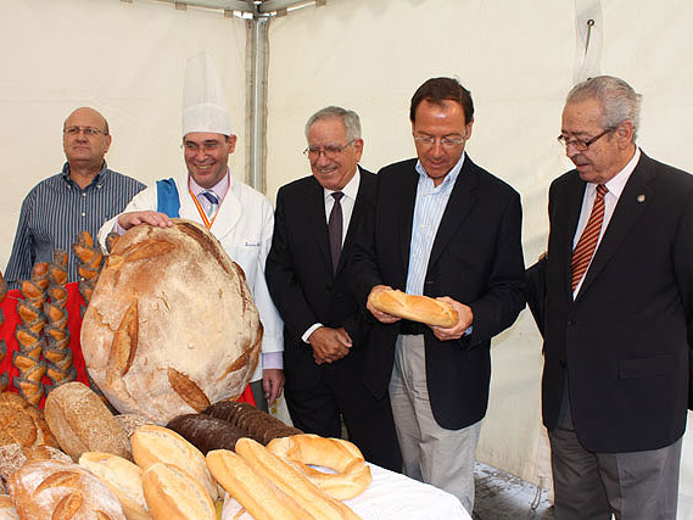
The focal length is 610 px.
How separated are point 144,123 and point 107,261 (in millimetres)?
2611

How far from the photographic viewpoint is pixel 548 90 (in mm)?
2856

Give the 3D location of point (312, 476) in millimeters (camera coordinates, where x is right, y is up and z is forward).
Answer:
(-69, -437, 1233)

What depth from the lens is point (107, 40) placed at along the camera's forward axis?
364cm

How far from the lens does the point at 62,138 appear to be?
3578 millimetres

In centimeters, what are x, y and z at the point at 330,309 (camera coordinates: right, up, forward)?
(-6, -20, 247)

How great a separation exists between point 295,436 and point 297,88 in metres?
3.19

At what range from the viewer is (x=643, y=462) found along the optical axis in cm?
198

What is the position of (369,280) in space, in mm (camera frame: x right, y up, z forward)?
(81, -72, 2143)

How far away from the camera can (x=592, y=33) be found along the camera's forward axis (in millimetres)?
2662

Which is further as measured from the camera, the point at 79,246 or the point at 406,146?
the point at 406,146

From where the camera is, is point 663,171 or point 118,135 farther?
point 118,135

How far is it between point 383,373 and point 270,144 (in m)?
2.59

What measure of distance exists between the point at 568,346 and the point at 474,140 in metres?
1.48

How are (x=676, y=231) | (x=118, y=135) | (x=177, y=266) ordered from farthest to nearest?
(x=118, y=135) > (x=676, y=231) > (x=177, y=266)

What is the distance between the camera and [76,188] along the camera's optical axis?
3.10 meters

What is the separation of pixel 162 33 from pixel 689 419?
3.54 metres

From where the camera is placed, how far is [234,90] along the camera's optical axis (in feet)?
13.9

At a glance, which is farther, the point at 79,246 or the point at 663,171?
the point at 663,171

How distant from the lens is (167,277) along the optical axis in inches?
58.5

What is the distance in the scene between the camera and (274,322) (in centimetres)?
255

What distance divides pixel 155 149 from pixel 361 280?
92.2 inches

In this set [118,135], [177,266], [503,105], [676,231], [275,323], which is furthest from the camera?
[118,135]
